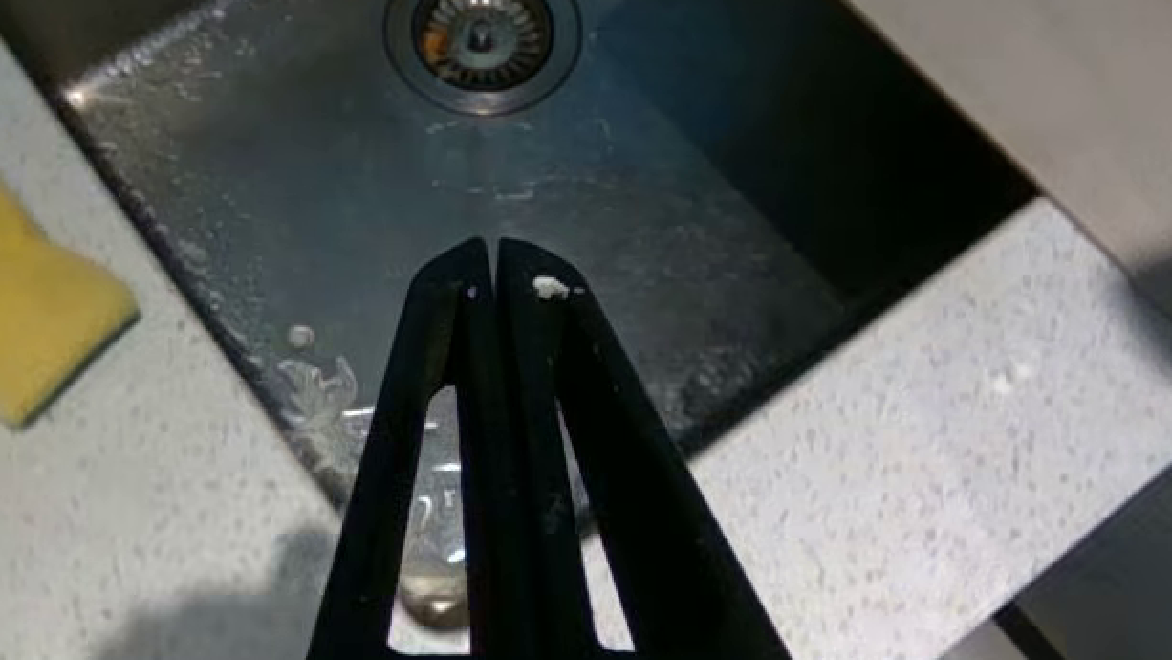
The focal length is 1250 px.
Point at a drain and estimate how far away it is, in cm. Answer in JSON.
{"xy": [482, 14], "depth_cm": 73.7}
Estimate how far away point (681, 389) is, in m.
0.65
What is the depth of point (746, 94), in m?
0.71
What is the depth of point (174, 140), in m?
0.72
